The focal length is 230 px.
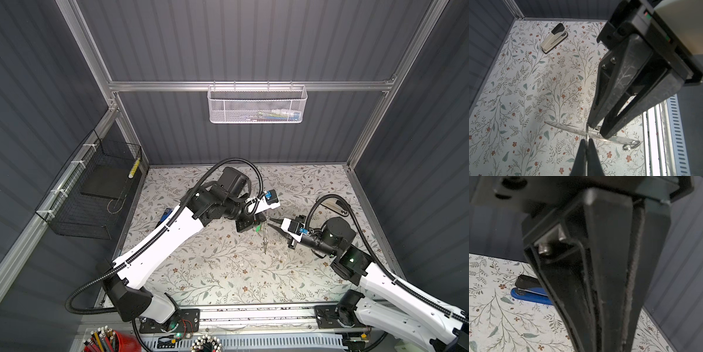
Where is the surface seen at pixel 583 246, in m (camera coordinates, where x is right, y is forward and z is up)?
(-0.001, 0.089, 0.006)

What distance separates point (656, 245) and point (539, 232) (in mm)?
53

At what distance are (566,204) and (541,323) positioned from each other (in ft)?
1.617

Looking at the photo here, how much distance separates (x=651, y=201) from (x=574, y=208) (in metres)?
0.034

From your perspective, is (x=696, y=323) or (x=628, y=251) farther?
(x=696, y=323)

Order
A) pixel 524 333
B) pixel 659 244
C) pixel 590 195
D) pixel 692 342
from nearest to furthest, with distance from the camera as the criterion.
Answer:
1. pixel 590 195
2. pixel 659 244
3. pixel 524 333
4. pixel 692 342

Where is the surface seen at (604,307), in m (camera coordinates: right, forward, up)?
(0.007, 0.090, -0.016)

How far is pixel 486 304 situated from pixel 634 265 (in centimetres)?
50.4

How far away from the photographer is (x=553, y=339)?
0.520 m

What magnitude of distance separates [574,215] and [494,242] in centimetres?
68.7

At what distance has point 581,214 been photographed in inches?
3.46

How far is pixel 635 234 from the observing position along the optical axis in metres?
0.097

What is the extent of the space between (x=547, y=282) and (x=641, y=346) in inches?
22.31

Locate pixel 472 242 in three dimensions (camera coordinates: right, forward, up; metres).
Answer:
(-0.321, 0.703, 0.054)

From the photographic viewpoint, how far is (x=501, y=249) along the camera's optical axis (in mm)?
740

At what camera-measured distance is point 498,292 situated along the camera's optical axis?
0.582 m

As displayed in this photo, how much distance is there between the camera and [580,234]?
0.090 metres

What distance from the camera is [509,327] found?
0.501m

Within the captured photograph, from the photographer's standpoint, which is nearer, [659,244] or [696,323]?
[659,244]

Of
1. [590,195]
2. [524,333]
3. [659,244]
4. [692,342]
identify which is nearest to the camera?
[590,195]

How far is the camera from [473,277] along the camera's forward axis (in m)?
0.589

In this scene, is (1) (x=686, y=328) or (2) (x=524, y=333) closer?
(2) (x=524, y=333)

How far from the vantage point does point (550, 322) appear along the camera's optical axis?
0.562m
